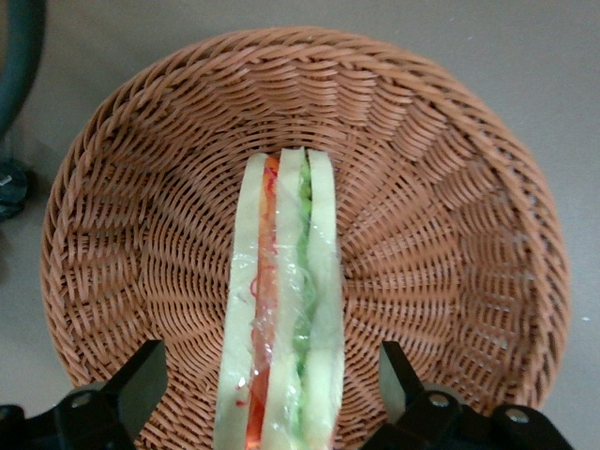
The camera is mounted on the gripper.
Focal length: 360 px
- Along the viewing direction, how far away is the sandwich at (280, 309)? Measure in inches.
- The camera is 6.1 in from the sandwich at (280, 309).
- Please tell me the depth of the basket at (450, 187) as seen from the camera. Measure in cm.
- I'd say 20.5 cm.
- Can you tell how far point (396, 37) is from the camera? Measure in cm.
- Point (396, 37) sits about 21.5 cm away.
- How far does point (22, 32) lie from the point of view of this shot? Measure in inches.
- Roughly 9.5 in from the viewpoint.
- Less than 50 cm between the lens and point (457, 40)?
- yep
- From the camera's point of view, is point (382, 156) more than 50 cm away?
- nope
